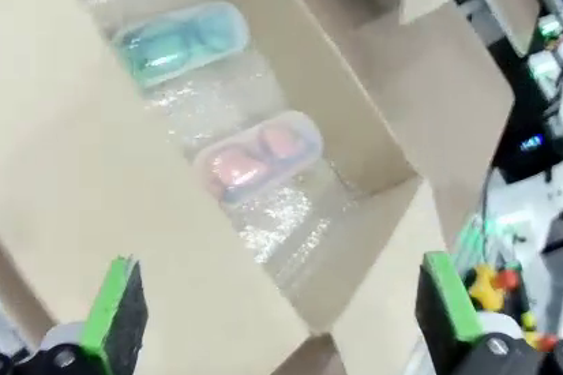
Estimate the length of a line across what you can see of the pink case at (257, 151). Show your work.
Actual size: about 6.5 cm
Opposite edges: (248, 129), (273, 188)
Apparent size = sqrt((273 - 248)^2 + (188 - 129)^2) = 64 px
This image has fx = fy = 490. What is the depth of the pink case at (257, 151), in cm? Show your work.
Distance from the camera = focal length * actual size / apparent size = 490 * 6.5 / 64 = 49.8 cm
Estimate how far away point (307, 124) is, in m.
0.56
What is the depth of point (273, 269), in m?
0.46
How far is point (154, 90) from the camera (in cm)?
45.4
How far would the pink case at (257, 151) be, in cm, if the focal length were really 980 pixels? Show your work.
Distance from the camera = focal length * actual size / apparent size = 980 * 6.5 / 64 = 99.5 cm
